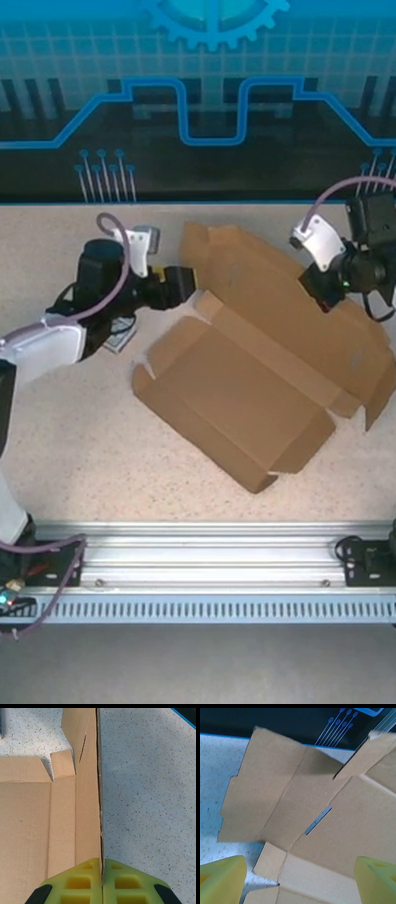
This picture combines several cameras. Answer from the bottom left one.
> What is the depth separation between pixel <106, 849> and pixel <187, 727>, the farther of the two?
Compared with pixel <106, 849>, pixel <187, 727> is farther from the lens by 81 mm.
> From the camera's point of view, which is nearer: pixel <28, 830> or pixel <146, 790>?
Looking at pixel <28, 830> and pixel <146, 790>, what sits nearer the lens is pixel <28, 830>.
> Estimate depth: the speckled table near <165, 790>.
From the viewpoint of this photo, the speckled table near <165, 790> is 320 mm away.
> Work out how far the speckled table near <165, 790> is from pixel <111, 847>.
The speckled table near <165, 790> and pixel <111, 847> are 158 mm apart.
> Pixel <145, 864> is how far from the camera?
From the viewpoint of this photo, pixel <145, 864> is 281 mm away.
> What's the range from the camera to pixel <70, 766>?
The distance between the camera and pixel <70, 766> comes out to 307 mm.
